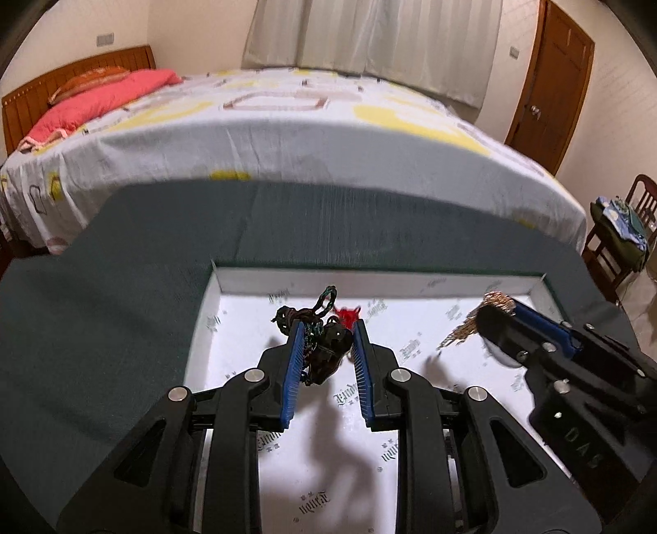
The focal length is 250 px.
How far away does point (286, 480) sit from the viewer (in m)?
0.104

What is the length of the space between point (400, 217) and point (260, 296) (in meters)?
0.214

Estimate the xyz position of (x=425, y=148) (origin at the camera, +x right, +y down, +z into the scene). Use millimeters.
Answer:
(150, -181, 343)

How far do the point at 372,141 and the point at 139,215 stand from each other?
13.76 inches

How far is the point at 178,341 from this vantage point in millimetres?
154

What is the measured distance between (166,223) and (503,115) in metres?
2.241

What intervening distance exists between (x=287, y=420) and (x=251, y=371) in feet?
0.070

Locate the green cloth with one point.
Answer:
(102, 328)

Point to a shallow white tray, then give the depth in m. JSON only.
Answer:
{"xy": [250, 283], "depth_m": 0.181}

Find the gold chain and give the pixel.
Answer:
[464,328]

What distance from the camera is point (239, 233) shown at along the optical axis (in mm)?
264

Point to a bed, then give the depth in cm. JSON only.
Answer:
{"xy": [287, 136], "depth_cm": 34.2}

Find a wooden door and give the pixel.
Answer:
[554, 78]

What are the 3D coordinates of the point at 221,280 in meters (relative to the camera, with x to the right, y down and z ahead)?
(-0.080, 0.011, 0.177)

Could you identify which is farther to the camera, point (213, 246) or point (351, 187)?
point (351, 187)

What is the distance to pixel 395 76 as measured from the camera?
4.094 feet

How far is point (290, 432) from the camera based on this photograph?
0.125 meters

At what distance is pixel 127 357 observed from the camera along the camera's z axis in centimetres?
13.4

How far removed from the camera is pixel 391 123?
0.364 meters

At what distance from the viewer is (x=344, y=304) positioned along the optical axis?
194 mm

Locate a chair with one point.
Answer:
[619, 246]

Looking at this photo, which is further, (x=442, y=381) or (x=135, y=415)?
(x=442, y=381)
